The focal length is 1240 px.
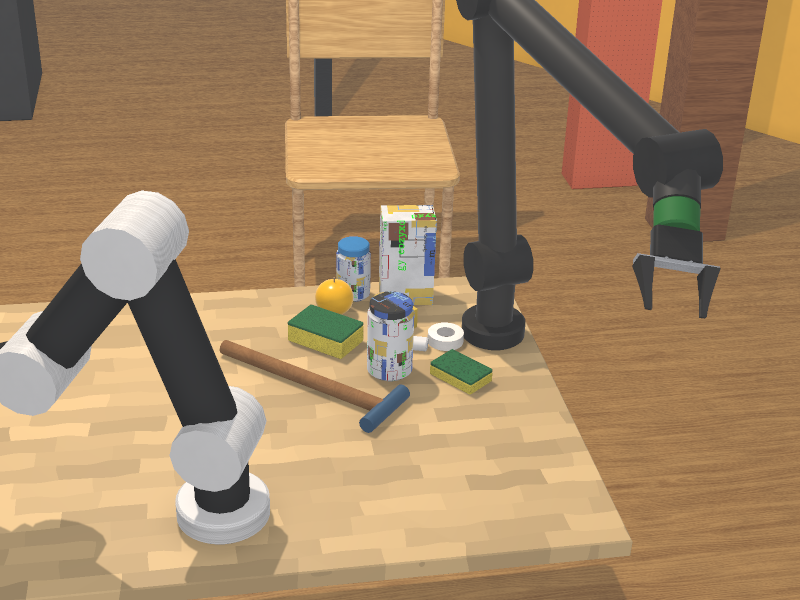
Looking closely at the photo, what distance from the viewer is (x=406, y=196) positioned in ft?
13.37

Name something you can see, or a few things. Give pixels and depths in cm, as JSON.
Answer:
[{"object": "sponge", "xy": [325, 331], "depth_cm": 212.3}, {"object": "hammer", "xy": [323, 384], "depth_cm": 201.7}]

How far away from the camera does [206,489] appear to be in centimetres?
167.7

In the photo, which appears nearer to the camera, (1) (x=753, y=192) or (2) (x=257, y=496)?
(2) (x=257, y=496)

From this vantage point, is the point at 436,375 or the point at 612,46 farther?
the point at 612,46

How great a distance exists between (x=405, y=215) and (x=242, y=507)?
2.259 ft

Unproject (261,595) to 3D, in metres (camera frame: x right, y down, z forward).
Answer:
(-0.277, 0.591, 2.488)

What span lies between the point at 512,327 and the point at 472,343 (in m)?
0.07

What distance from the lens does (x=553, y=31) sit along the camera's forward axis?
1860 mm

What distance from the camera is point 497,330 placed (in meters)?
2.15

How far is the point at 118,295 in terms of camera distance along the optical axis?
1547 mm

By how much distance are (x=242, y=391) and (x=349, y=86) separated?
3.35 metres

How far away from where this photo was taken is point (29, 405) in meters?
1.65

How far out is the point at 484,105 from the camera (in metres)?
2.01

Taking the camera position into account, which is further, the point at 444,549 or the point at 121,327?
the point at 121,327

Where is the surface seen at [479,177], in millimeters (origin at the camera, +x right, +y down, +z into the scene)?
(132, -203, 2060)

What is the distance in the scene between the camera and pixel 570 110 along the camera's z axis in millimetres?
4108

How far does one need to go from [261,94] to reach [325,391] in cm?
298.6
